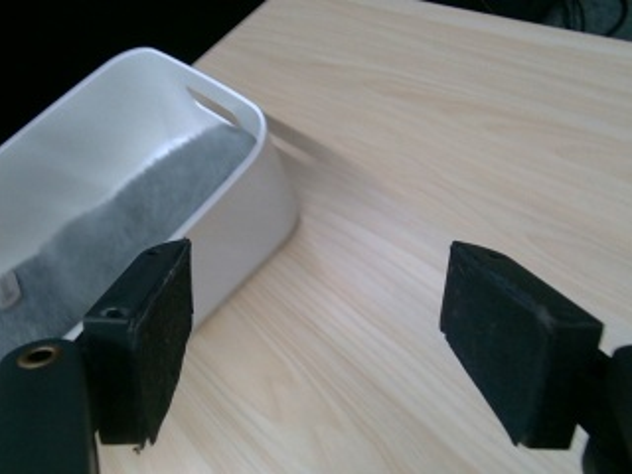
Estimate how far the spot at pixel (555, 455) lies from the bin @ (253, 210) in the physical scene.
201 millimeters.

is the spot at pixel (368, 74) closer than 170 millimeters to the camera
No.

depth of the cloth @ (125, 220)
279 millimeters.

How far into the scene is the bin @ (253, 210), counting from the camera?
262 millimeters.

Between the spot at pixel (354, 342) and the spot at pixel (619, 356), what's closest to the camera?
The spot at pixel (619, 356).

So how far away from us is the spot at pixel (555, 455) in this picture?
217 millimeters.

From this vantage point, how far off is the spot at pixel (435, 453)?
228 millimeters.

